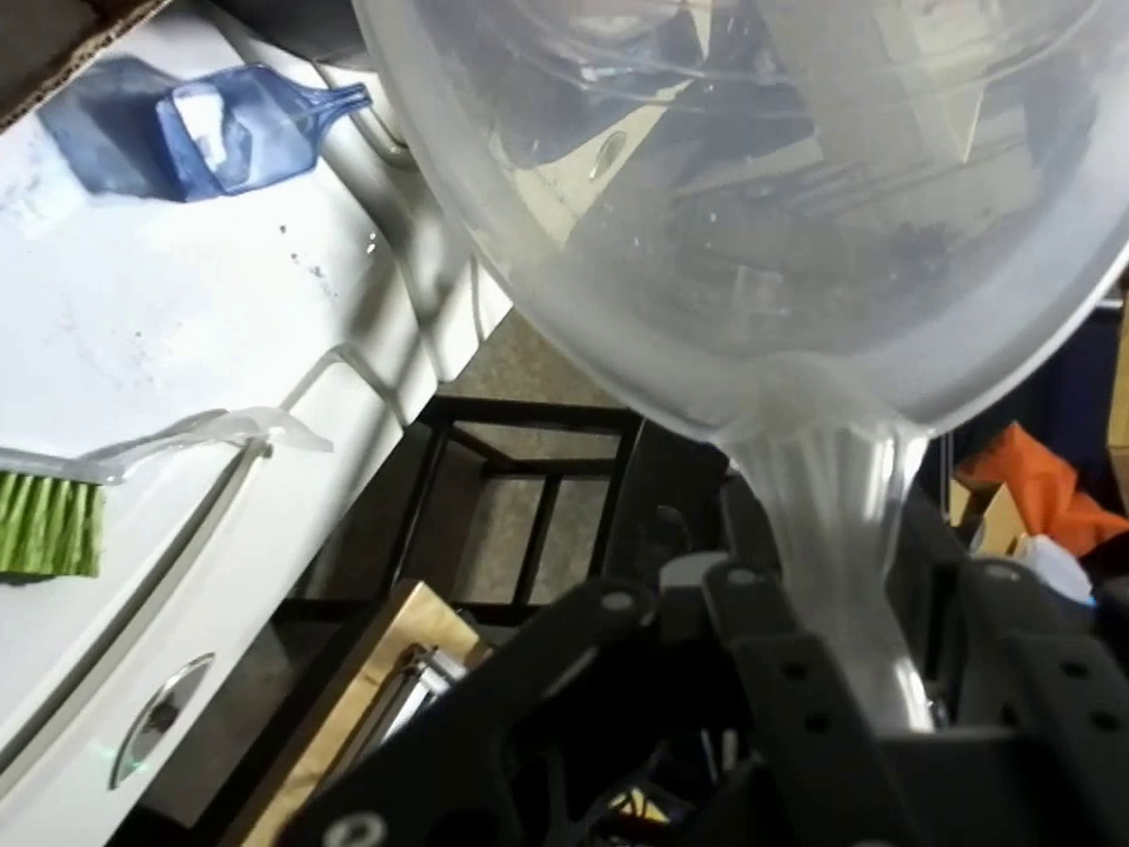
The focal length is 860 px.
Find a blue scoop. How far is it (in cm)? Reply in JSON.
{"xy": [247, 121], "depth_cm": 51.5}
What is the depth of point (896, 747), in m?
0.094
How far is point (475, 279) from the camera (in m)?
0.757
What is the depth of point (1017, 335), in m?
0.166
